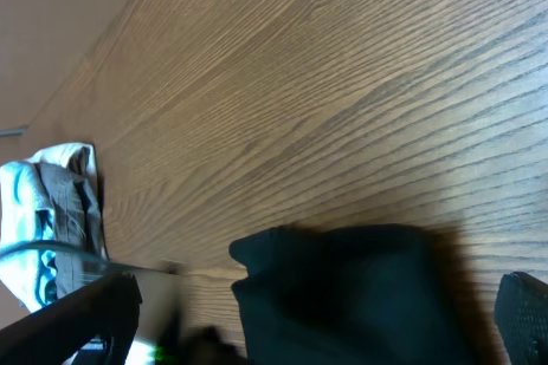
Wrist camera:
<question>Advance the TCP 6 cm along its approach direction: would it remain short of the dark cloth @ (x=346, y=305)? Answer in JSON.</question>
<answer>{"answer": true}</answer>
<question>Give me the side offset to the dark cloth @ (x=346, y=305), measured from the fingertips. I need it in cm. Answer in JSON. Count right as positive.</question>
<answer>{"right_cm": 2.0}</answer>
